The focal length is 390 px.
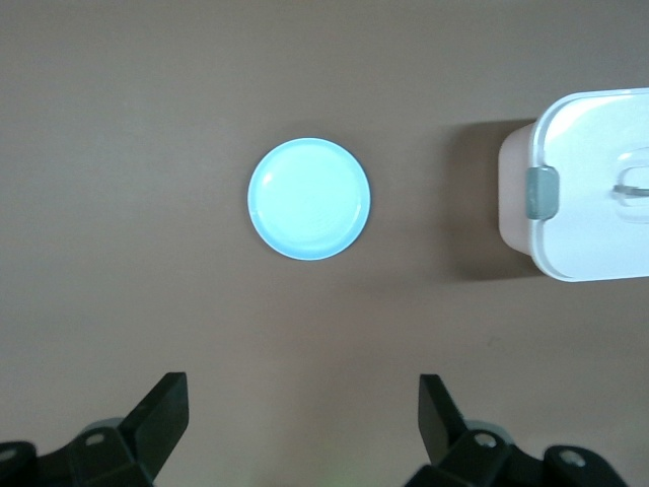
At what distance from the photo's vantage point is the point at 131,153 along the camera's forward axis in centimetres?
58.9

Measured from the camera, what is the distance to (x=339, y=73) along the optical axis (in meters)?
0.595

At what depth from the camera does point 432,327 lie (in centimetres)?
66.5

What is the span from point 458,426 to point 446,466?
0.086 feet

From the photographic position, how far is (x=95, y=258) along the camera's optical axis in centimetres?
60.7

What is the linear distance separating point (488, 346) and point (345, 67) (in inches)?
20.36

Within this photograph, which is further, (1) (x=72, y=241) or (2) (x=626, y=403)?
(2) (x=626, y=403)

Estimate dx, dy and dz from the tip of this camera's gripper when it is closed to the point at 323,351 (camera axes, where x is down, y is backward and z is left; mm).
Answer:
(111, -492, -4)

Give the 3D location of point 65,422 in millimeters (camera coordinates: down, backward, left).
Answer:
(287, -640, 431)

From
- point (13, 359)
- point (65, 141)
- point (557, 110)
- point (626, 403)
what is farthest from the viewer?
point (626, 403)

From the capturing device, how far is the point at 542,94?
0.621 m

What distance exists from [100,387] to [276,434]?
299 mm

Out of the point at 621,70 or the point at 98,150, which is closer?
the point at 98,150

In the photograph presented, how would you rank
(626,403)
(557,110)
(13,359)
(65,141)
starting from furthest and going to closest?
1. (626,403)
2. (13,359)
3. (65,141)
4. (557,110)

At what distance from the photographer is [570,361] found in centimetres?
69.4

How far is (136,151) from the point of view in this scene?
0.589m

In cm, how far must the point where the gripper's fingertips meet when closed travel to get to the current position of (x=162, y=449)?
5.7

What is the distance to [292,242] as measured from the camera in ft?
2.036

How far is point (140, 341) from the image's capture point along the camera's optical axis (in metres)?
0.631

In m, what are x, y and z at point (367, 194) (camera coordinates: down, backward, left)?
(-0.083, -0.610, -0.062)

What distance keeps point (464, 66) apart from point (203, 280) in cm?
53.0

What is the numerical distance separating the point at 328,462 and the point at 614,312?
0.568 meters

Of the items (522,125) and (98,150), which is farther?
(522,125)

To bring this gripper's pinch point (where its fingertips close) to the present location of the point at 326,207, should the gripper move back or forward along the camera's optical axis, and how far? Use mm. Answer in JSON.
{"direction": "forward", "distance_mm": 451}

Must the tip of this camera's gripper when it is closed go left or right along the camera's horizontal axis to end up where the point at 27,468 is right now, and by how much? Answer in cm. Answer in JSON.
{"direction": "left", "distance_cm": 6.4}

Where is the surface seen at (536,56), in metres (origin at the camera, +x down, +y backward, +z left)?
(-0.301, -0.612, -0.329)

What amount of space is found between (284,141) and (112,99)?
0.260 m
